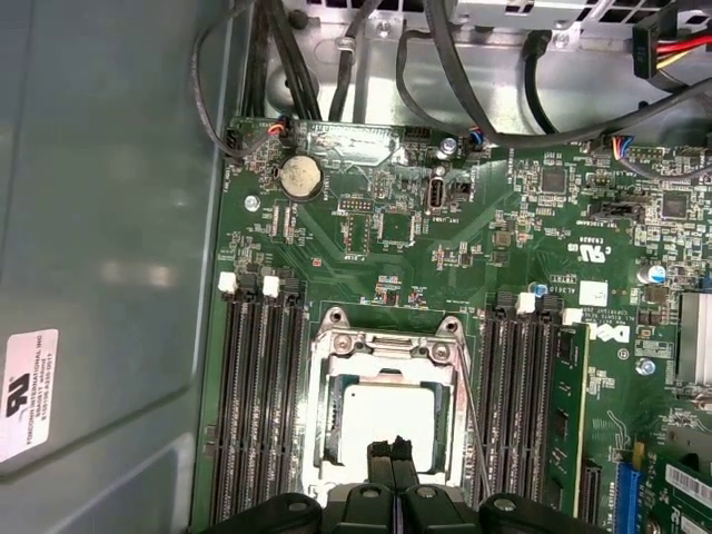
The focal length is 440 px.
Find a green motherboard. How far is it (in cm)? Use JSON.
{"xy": [540, 247], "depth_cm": 21.2}
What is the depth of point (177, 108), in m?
0.174
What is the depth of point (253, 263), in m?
0.218
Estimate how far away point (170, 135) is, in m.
0.171
